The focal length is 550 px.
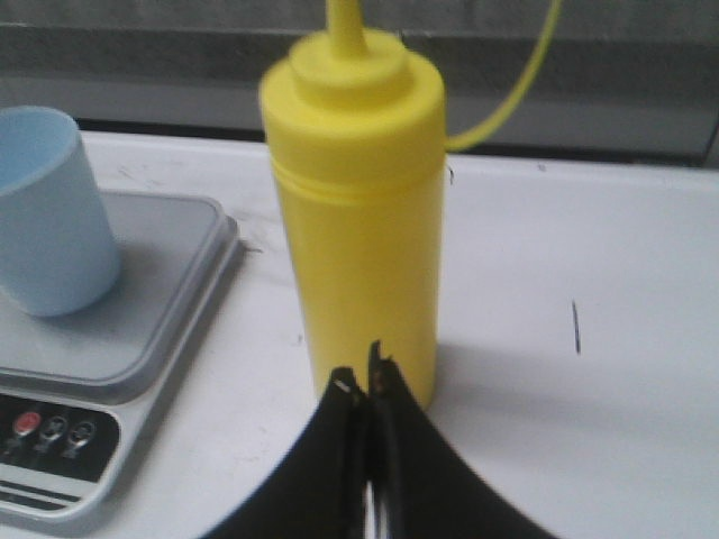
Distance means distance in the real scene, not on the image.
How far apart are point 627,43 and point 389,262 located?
0.916 feet

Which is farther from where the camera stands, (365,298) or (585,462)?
(585,462)

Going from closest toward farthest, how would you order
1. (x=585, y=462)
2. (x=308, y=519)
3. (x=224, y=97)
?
(x=308, y=519) < (x=585, y=462) < (x=224, y=97)

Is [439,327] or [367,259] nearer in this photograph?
[367,259]

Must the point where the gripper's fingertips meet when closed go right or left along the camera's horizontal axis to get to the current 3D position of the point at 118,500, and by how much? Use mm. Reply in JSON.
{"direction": "left", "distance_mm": 110}

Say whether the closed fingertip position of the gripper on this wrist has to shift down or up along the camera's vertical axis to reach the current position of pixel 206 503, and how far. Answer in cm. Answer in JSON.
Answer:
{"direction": "down", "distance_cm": 7.9}

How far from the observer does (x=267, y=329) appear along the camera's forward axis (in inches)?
12.76

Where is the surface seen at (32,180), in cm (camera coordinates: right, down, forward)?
(-13.3, -3.1, 22.9)

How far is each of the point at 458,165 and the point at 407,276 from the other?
263 millimetres

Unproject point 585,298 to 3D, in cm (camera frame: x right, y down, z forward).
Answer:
(13.7, 2.5, 33.2)

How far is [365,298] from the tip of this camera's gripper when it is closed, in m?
0.082

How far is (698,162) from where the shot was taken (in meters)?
0.425

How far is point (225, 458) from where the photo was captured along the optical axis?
0.869 feet

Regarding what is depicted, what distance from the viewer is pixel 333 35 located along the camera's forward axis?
161mm

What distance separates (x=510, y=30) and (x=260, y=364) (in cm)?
28.0

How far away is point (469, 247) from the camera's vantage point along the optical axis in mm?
371

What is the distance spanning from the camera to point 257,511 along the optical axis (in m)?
0.066

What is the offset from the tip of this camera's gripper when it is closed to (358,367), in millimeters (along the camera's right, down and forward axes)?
(-2, 14, 109)

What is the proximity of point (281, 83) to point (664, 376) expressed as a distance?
244 mm

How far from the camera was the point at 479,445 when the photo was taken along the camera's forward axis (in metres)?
0.265

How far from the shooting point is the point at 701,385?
28.4cm

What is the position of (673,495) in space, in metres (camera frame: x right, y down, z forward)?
(0.139, 0.104, 0.243)

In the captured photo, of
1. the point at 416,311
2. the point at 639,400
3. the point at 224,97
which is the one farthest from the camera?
the point at 224,97

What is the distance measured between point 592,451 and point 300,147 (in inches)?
7.94

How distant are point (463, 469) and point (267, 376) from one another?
0.772ft

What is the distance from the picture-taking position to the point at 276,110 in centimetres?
17.1

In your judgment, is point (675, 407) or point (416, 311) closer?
point (416, 311)
